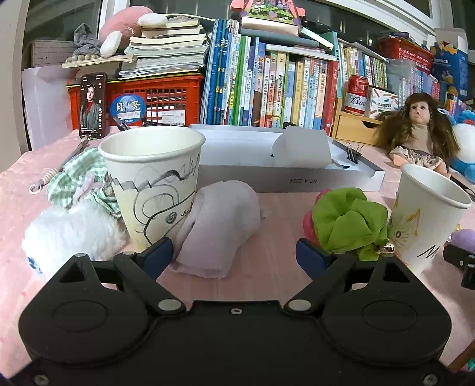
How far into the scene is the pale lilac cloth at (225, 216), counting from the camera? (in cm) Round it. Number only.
15
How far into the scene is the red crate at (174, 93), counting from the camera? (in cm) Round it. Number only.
49
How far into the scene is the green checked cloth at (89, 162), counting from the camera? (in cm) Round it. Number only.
18
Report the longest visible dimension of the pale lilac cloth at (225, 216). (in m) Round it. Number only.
0.08
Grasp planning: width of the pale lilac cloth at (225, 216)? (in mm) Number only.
46
